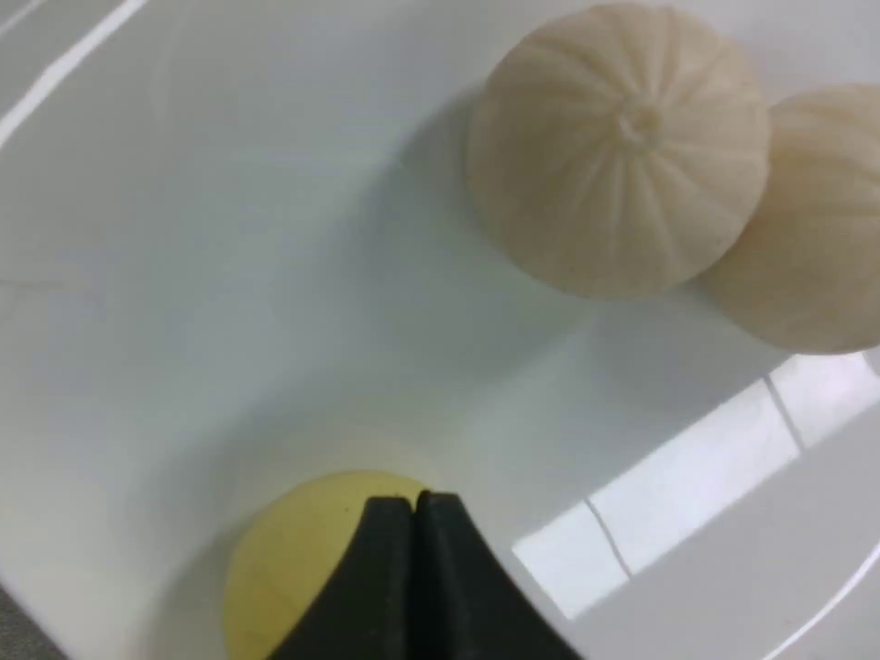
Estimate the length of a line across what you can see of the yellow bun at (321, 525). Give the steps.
Actual size ≈ 4.3 cm
Edge pixels: (224, 625), (374, 471)
Size in the image = √((374 − 224)² + (625 − 471)²) = 215 px
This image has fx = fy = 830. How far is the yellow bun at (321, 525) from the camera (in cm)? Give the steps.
Distance from the camera = focal length × actual size ÷ size in the image = 830 × 4.3 ÷ 215 = 16.6 cm
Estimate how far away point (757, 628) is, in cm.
20.3
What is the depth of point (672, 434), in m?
0.19
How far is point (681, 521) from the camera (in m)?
0.19
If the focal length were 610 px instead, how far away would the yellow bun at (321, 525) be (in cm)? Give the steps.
Distance from the camera = focal length × actual size ÷ size in the image = 610 × 4.3 ÷ 215 = 12.2 cm
